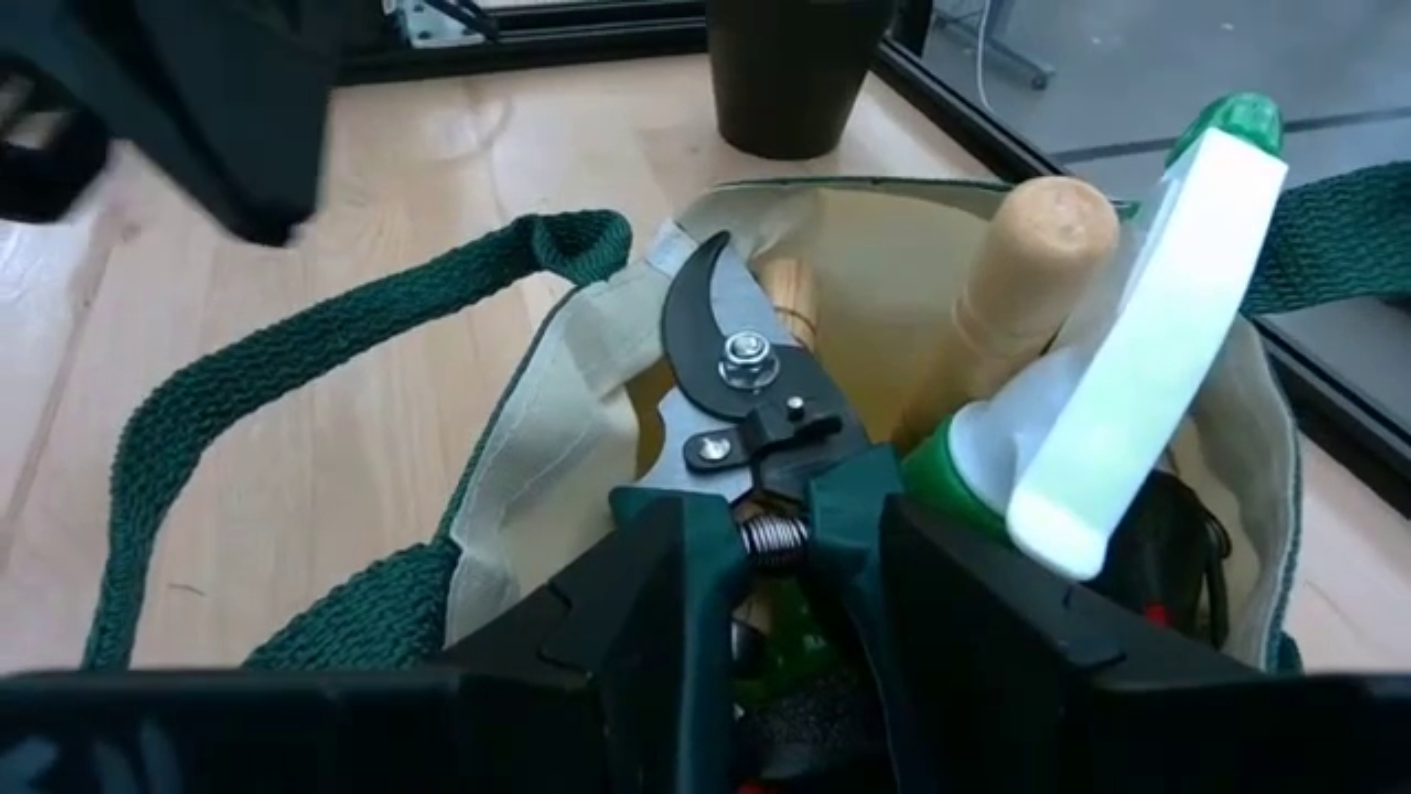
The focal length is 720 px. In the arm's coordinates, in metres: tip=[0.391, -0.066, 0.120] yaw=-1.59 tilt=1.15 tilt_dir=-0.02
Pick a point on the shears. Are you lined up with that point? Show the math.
Shears: at (746, 420)
Spot straight below the gripper: (781, 525)
Error right in the image: about -0.005 m
Error up in the image: about 0.017 m
Image right, in the arm's axes = (cos(yaw), sin(yaw)) = (cos(-1.59), sin(-1.59)) = (-0.019, -1.000)
Image up, in the arm's axes = (-sin(yaw), cos(yaw)) = (1.000, -0.019)
Move = error right * image right + error up * image up = -0.005 * (-0.019, -1.000) + 0.017 * (1.000, -0.019) = (0.017, 0.005) m
Goal = tip + move = (0.391, -0.066) + (0.017, 0.005) = (0.408, -0.061) m
Distance to move = sqrt(0.017^2 + 0.005^2) = 0.018 m
Lined up (within 0.02 m)? 0.018 < 0.02, so yes
